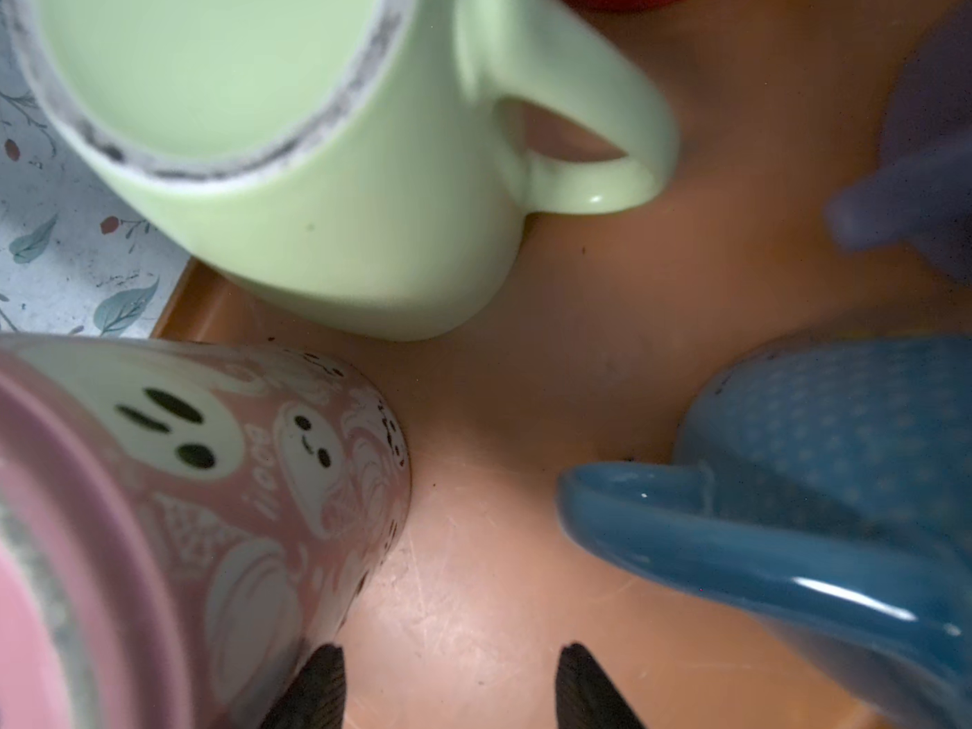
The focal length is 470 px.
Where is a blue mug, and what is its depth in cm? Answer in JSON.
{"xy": [899, 492], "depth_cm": 7.4}
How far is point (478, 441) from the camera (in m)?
0.160
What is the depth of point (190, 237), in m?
0.070
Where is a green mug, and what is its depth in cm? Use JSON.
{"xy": [307, 131], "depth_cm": 5.7}
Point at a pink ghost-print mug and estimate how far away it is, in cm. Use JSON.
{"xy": [103, 524], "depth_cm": 5.6}
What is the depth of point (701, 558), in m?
0.084
